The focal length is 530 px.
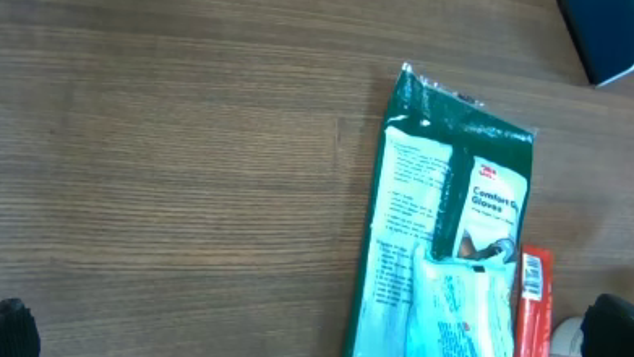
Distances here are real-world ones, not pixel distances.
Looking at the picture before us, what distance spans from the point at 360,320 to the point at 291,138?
120 mm

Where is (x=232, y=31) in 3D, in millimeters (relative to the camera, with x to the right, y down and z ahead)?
(-53, -92, 326)

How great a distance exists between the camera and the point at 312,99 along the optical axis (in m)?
0.344

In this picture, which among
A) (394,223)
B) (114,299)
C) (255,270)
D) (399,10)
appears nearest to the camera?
(114,299)

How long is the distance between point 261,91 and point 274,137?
0.030 metres

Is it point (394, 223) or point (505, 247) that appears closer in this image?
point (394, 223)

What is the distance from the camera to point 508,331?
0.339 m

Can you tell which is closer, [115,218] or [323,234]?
[115,218]

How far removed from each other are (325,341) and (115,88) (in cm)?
19.7

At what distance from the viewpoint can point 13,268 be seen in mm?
267

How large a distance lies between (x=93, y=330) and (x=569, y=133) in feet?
1.266

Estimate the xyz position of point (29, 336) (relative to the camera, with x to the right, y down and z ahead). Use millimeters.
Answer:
(-51, 28, 94)

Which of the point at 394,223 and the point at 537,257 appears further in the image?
the point at 537,257

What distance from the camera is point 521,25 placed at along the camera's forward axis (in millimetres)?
431

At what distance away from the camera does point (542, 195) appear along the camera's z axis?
16.60 inches

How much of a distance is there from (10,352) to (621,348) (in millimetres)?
97

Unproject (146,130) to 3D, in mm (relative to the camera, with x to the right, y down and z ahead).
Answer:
(-98, -28, 299)

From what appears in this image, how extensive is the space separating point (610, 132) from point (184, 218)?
37.7 cm

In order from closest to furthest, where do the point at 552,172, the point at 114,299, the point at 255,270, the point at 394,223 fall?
the point at 114,299 < the point at 255,270 < the point at 394,223 < the point at 552,172

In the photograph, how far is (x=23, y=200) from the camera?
27.1 cm

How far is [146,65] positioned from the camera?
302mm

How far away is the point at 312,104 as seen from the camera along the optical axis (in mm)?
344

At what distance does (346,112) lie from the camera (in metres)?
0.354
